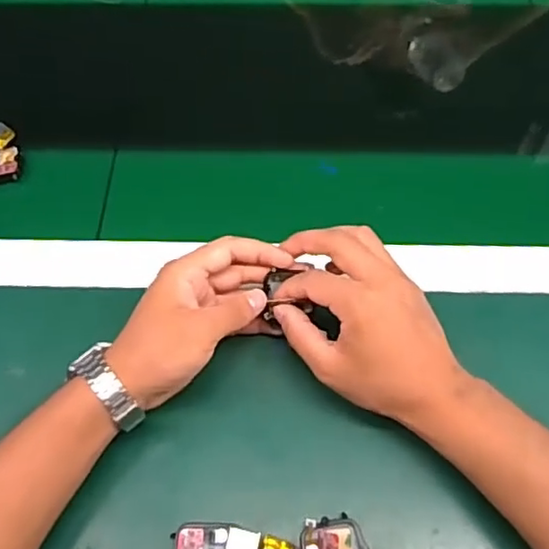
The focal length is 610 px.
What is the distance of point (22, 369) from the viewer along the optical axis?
437 millimetres

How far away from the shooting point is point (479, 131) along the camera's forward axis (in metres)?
1.136

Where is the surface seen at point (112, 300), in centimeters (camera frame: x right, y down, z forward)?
(-12.2, 1.9, 45.8)

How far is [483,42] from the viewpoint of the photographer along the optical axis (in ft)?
3.323

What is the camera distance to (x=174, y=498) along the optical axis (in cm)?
39.5

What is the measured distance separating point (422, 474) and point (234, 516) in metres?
0.123

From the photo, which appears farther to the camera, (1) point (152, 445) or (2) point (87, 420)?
(1) point (152, 445)

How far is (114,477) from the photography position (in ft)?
1.292

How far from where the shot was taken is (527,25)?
3.163ft

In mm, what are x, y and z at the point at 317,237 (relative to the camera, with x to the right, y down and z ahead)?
(28, -25, 396)

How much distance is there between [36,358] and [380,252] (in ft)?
0.840

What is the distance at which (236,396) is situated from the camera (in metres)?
0.423

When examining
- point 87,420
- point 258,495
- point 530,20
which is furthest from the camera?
point 530,20

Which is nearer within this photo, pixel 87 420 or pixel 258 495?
pixel 87 420

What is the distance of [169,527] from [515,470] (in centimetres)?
21.2

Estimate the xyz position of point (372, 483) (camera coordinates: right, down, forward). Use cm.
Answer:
(6.3, 13.5, 39.6)

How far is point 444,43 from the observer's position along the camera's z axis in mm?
1031

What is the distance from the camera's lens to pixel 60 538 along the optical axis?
1.229 feet

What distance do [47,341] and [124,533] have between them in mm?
146

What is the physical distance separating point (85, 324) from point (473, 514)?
0.295m

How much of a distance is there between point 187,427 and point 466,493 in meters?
0.185

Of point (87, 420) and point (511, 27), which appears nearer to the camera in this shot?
point (87, 420)

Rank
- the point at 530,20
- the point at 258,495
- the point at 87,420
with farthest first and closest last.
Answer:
the point at 530,20, the point at 258,495, the point at 87,420
